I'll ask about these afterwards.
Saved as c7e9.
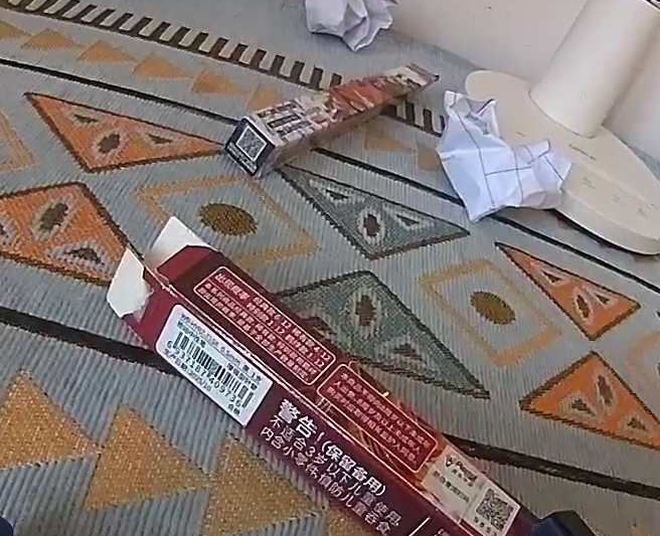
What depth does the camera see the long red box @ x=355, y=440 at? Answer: about 0.132 metres
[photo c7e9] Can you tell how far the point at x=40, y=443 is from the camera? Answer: about 0.121 metres
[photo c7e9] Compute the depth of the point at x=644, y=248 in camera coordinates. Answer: about 0.303 metres
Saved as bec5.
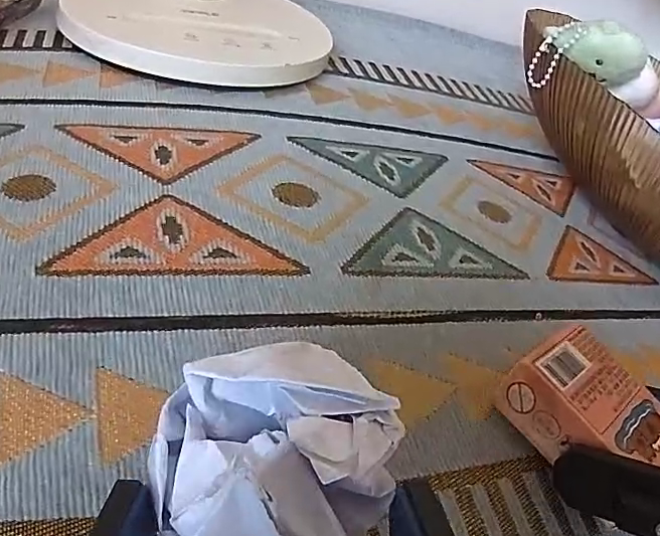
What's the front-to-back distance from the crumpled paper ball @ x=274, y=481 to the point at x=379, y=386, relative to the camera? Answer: about 0.071 metres
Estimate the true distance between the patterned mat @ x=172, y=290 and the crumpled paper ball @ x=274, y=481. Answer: about 0.088 metres
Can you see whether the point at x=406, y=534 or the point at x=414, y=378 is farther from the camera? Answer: the point at x=414, y=378
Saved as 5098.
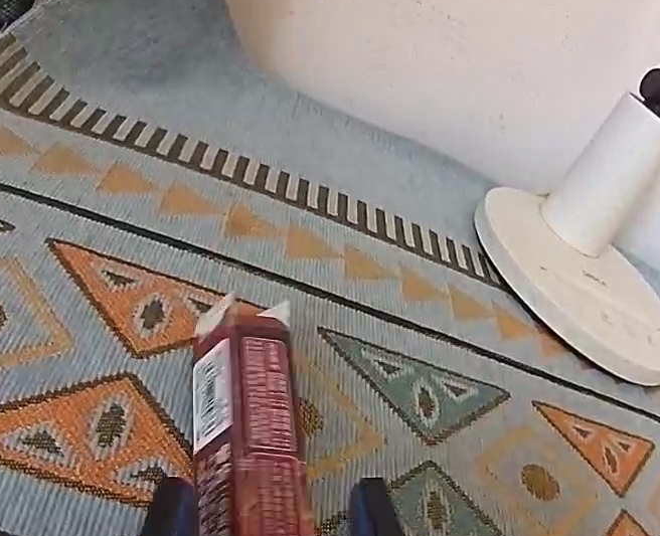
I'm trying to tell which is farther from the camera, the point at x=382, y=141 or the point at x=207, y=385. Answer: the point at x=382, y=141
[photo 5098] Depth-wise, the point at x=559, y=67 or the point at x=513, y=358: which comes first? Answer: the point at x=513, y=358
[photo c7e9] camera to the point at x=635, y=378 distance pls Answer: about 0.228 metres
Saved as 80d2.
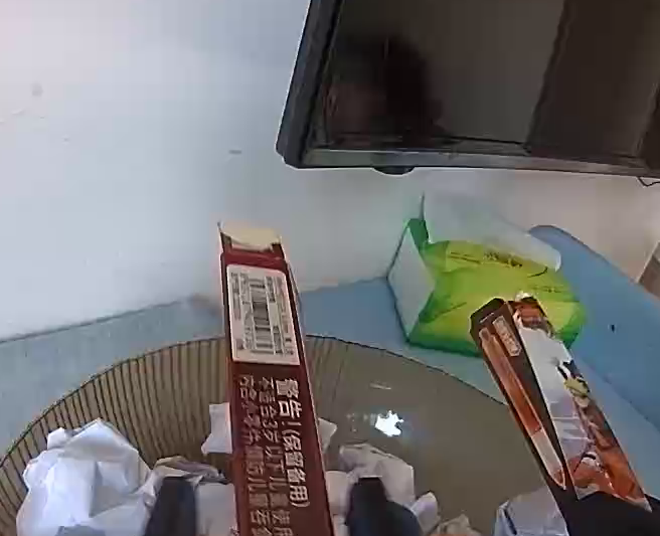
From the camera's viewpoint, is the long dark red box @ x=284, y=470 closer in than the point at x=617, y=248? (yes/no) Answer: yes
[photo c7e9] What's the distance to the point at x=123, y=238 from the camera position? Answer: about 0.177 metres
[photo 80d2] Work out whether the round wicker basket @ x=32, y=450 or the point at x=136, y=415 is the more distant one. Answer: the point at x=136, y=415
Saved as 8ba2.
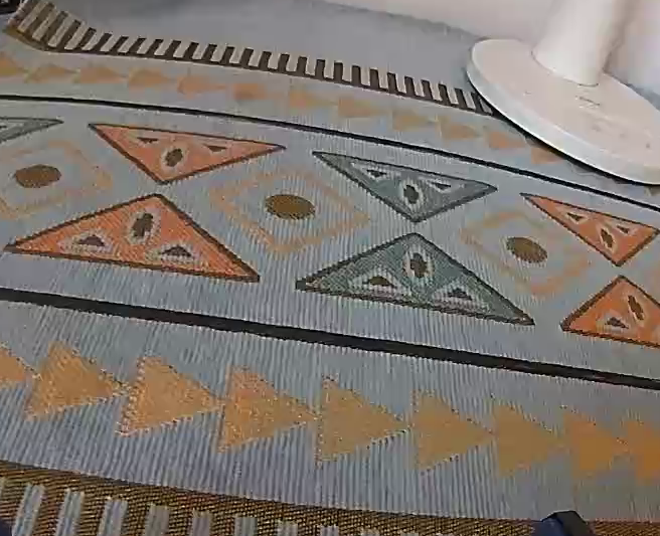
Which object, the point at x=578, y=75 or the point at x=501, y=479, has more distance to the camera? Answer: the point at x=578, y=75
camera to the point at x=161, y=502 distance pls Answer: about 0.138 metres
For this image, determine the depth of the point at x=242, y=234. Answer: about 0.219 metres
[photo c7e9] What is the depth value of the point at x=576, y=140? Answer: about 0.356 metres
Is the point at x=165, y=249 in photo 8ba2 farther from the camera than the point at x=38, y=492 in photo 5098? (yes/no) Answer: yes
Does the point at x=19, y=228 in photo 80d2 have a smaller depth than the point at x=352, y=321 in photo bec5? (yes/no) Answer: no
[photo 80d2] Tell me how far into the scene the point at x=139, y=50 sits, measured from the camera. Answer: about 0.283 metres
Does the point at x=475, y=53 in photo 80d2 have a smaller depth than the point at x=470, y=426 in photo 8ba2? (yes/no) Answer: no
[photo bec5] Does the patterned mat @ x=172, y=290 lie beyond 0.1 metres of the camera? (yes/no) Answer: yes
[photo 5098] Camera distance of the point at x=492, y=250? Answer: about 0.321 metres
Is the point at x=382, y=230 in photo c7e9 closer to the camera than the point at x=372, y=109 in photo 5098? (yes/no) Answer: yes
